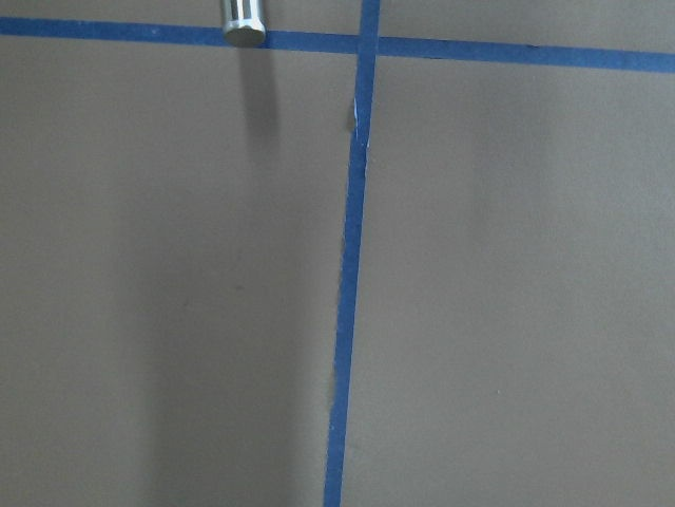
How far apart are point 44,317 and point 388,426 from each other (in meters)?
0.213

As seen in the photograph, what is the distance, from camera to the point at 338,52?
0.269m

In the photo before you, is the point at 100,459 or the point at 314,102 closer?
the point at 314,102

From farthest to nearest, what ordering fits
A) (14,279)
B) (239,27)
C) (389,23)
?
(14,279) > (389,23) > (239,27)

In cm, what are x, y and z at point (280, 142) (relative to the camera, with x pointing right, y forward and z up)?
(-3.3, 27.5, 6.2)

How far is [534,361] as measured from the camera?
27.9cm

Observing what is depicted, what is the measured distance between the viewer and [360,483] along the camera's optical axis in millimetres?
289

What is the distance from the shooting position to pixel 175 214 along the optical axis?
0.281 m

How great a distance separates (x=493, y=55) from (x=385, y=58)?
0.193ft

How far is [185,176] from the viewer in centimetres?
27.9

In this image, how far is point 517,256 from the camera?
27.5cm

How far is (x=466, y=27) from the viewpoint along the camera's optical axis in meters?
0.266

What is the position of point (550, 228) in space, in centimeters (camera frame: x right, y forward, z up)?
(11.8, 27.3, 1.3)

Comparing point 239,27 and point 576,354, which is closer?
point 239,27

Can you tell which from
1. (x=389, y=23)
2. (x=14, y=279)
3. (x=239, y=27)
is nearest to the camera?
(x=239, y=27)

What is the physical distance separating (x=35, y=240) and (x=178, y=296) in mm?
91

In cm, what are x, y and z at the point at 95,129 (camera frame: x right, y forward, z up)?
(-13.9, 27.8, 7.0)

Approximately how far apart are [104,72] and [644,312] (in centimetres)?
33.4

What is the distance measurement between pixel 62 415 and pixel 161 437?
0.062 metres

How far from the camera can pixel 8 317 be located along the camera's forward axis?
29.0cm

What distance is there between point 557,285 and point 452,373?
0.077m

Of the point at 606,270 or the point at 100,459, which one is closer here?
the point at 606,270

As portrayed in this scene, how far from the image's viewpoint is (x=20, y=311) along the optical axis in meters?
0.289
